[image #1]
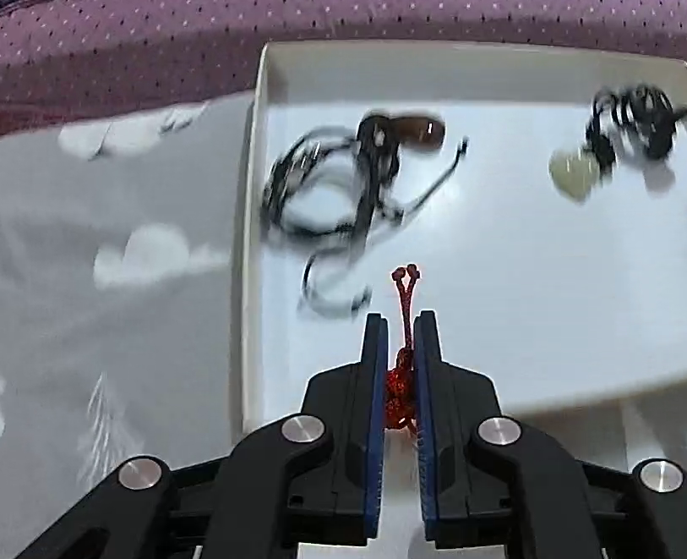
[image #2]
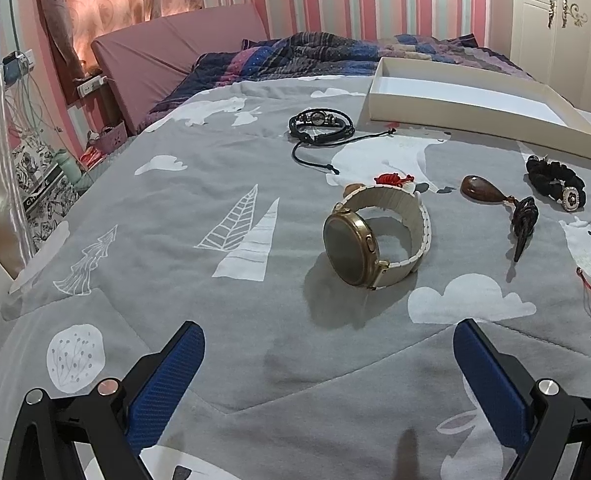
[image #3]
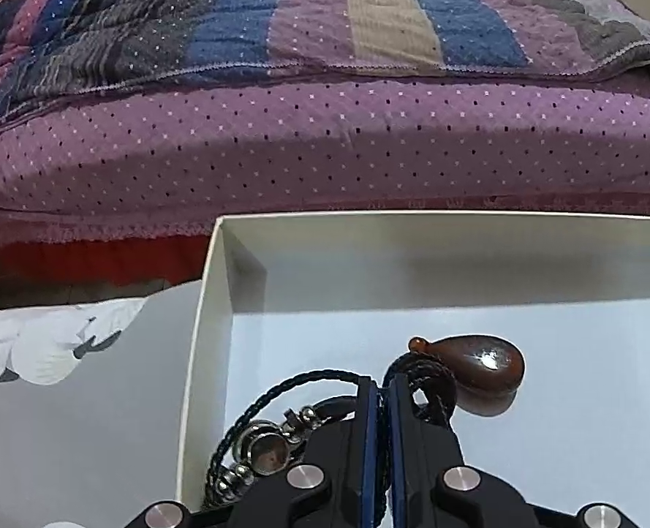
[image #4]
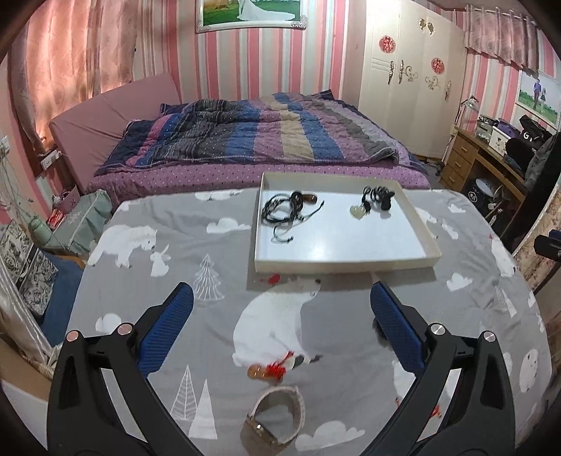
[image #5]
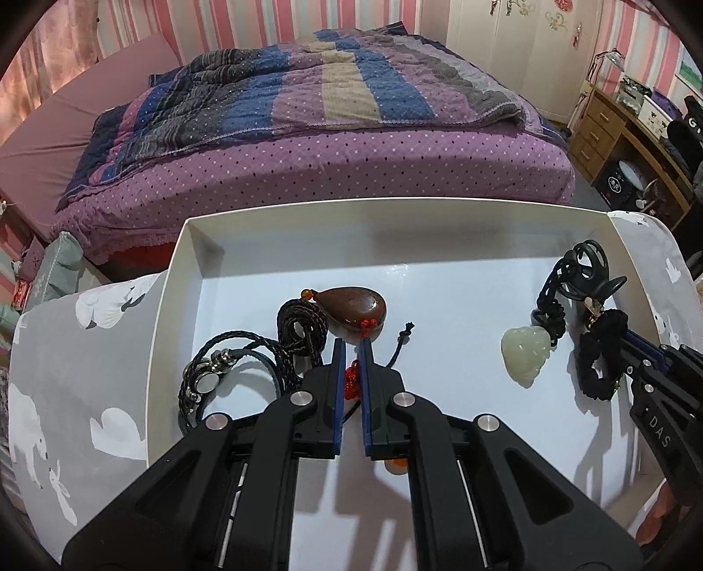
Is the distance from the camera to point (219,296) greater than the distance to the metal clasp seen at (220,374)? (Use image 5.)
yes
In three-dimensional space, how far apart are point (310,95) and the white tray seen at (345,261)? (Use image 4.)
274.0 centimetres
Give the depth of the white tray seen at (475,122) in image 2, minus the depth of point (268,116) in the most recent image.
-39.7 centimetres
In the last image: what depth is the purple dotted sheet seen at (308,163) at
67.7 centimetres
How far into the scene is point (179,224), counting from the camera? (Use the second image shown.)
23.6 centimetres
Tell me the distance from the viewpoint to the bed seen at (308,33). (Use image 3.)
78.5 centimetres
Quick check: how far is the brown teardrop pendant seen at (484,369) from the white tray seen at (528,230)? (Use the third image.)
5.9 centimetres
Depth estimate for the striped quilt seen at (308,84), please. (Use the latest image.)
80.8 centimetres
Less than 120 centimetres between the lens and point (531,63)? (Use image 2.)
no
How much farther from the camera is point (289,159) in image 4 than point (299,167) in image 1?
80.0 centimetres
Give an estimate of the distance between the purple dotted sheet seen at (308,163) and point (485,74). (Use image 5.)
117.1 centimetres
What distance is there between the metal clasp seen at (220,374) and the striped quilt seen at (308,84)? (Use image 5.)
104.0 centimetres
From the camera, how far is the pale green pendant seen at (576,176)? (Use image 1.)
29.9 centimetres
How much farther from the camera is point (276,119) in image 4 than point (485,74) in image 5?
52.6 centimetres
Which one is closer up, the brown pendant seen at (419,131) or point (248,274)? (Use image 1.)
point (248,274)
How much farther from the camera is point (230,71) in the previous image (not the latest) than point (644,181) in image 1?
187.8 centimetres
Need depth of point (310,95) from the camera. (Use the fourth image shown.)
242.3 centimetres
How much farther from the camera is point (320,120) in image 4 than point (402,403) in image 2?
142.9 centimetres
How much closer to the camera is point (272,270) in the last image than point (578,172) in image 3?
62.5 centimetres
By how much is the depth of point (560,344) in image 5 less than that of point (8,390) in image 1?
10.6 centimetres
